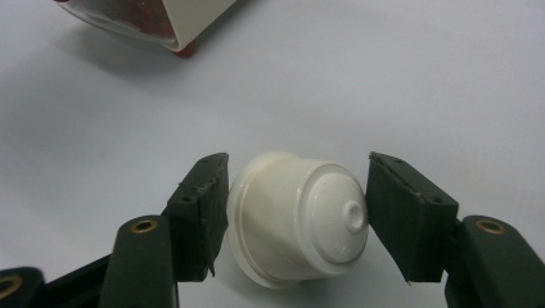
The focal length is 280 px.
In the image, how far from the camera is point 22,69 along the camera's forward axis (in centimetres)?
20.5

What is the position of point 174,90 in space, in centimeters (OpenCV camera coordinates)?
(-6.5, -4.2, 18.5)

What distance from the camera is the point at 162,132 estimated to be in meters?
0.17

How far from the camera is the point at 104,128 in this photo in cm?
17.0

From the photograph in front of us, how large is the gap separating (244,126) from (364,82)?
0.08 meters

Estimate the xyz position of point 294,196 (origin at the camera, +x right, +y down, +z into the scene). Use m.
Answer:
(0.007, 0.012, 0.080)

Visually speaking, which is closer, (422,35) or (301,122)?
(301,122)

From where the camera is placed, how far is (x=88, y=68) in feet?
0.66

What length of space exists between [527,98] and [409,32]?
0.277 ft

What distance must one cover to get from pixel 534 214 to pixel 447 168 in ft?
0.13

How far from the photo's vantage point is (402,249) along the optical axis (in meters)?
0.07

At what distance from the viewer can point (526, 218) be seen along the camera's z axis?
0.13m

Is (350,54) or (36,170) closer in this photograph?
(36,170)

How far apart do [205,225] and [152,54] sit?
179 mm

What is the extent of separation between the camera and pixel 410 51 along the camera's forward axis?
0.627 ft

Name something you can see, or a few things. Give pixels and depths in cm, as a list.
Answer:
- white capsule (298, 217): 7.8 cm

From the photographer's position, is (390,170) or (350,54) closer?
(390,170)

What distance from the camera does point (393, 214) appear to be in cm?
7.9
